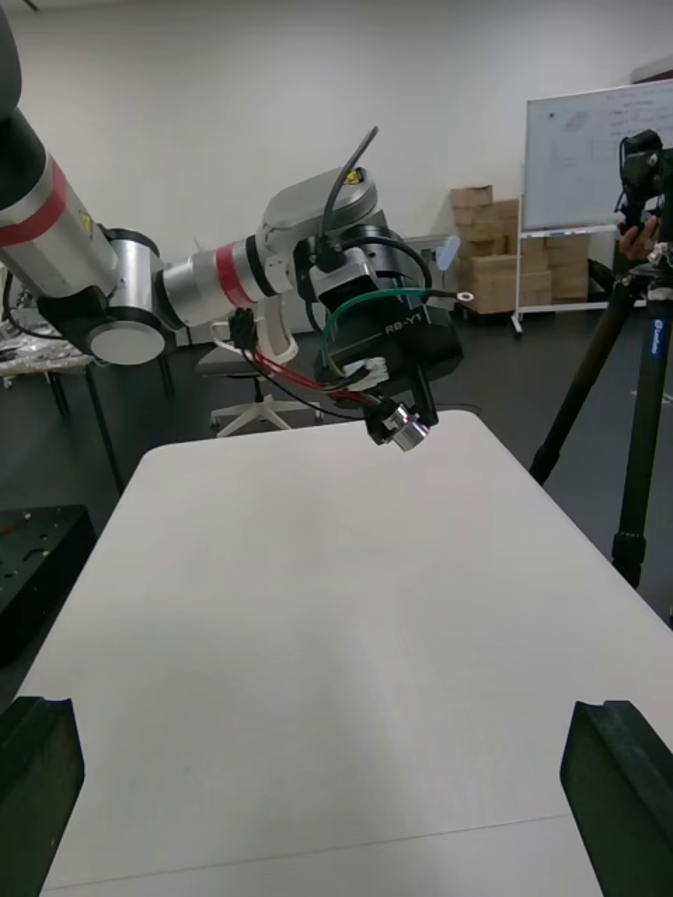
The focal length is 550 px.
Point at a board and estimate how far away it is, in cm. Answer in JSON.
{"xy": [571, 157], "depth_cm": 378.8}
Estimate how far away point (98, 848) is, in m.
0.450
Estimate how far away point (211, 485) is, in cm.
104.5
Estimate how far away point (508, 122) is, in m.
4.350
